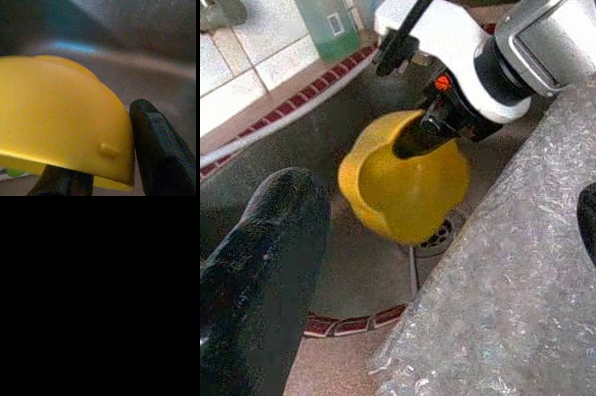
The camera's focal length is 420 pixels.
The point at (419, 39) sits two hundred fifty millimetres from the camera.
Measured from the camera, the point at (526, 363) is one hundred thirty-nine millimetres away.
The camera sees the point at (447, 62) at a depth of two hundred fifty-three millimetres.
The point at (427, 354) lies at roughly one hundred forty-seven millimetres from the camera.
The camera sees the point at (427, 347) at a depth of one hundred forty-nine millimetres.
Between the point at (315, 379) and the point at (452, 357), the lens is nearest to the point at (452, 357).
